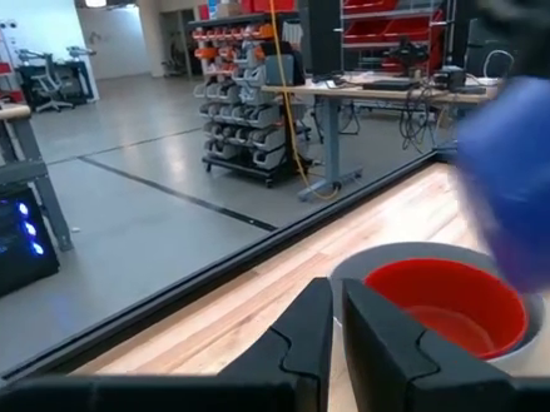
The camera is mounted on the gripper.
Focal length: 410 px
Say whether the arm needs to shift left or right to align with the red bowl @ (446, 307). Right.
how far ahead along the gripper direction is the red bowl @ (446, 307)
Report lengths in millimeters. Approx. 204 millimeters.
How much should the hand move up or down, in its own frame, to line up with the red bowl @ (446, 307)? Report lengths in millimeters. Down: 124 millimeters.
